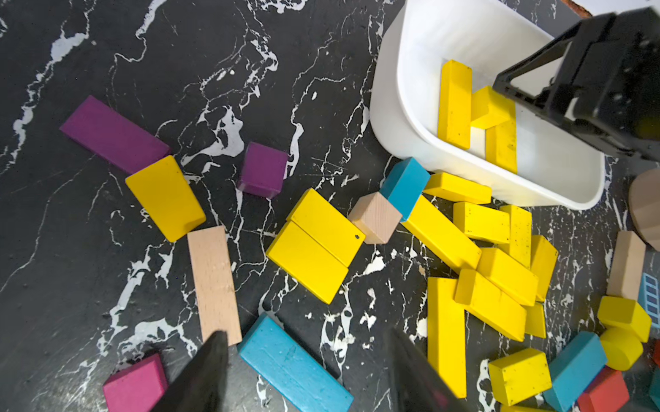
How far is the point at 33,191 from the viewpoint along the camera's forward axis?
0.166m

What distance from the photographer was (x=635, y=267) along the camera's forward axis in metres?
0.382

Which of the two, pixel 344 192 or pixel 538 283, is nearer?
pixel 344 192

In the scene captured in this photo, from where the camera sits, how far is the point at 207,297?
0.188 m

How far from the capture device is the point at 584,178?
0.296m

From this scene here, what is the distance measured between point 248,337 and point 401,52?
8.82 inches

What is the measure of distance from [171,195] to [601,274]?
48.7cm

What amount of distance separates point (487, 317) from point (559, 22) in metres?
0.436

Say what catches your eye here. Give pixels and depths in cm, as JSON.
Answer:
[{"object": "blue bar", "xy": [295, 374], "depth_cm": 20.4}, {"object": "plain wood bar", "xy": [213, 285], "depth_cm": 19.0}]

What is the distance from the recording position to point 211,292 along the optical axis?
0.189m

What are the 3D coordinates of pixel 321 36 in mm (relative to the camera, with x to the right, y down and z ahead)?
(-9, -154, 265)

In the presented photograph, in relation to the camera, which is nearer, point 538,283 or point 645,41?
point 645,41

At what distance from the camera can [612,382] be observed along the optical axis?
332 mm

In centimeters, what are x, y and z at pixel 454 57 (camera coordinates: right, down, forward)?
(13.9, -15.8, 32.0)

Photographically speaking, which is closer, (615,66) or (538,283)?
(615,66)

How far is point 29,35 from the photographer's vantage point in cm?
17.3

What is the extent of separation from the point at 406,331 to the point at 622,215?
0.373m

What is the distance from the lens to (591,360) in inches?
12.80
